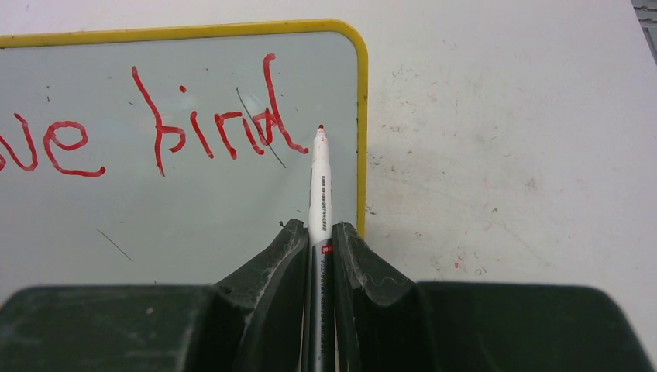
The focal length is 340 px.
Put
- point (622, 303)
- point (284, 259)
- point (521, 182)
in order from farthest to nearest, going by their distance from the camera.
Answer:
point (521, 182)
point (622, 303)
point (284, 259)

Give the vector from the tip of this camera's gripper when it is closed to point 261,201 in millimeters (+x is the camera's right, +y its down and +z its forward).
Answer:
(-40, -7, 75)

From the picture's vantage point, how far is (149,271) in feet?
0.849

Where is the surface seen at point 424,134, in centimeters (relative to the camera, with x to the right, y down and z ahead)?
(11.2, -5.8, 38.5)

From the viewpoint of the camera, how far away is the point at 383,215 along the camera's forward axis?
1.112ft

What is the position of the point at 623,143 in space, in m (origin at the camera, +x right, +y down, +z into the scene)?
(0.336, -0.047, 0.375)

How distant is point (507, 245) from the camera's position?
32.2cm

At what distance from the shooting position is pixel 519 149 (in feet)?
1.226

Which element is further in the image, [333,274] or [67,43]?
[67,43]

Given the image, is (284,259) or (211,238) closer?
(284,259)

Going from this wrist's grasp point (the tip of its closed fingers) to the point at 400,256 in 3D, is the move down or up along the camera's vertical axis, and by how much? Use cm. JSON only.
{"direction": "down", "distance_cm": 4.9}

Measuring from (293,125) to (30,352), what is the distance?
174 millimetres

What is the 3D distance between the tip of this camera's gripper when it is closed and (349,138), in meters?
0.070

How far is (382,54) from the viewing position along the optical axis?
1.476 ft

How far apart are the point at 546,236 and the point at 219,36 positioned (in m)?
0.335

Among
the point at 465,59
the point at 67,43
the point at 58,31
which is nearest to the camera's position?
the point at 67,43

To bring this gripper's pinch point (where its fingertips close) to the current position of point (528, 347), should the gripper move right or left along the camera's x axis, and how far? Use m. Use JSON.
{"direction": "right", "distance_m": 0.020}

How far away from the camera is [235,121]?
19.4cm

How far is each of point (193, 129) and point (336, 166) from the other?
0.088 metres

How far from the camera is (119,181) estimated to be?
214 mm

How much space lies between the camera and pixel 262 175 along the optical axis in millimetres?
213

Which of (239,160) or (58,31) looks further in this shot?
(58,31)

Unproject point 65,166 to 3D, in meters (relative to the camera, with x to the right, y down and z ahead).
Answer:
(-0.162, -0.012, 0.207)

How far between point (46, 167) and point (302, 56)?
17.4 cm

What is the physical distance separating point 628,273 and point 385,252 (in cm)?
22.4

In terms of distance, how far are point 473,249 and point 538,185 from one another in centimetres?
10.6

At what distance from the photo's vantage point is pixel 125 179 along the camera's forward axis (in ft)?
0.698
